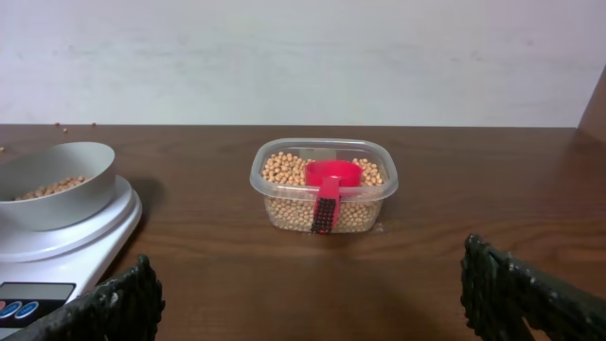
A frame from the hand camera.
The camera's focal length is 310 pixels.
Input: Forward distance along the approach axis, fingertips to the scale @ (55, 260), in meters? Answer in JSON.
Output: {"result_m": 0.152}
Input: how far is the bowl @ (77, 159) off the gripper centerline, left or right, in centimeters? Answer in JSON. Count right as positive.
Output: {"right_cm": -27.0}
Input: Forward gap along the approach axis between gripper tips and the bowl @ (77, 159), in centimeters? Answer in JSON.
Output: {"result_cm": 26.3}
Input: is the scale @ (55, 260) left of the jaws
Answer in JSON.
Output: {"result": true}
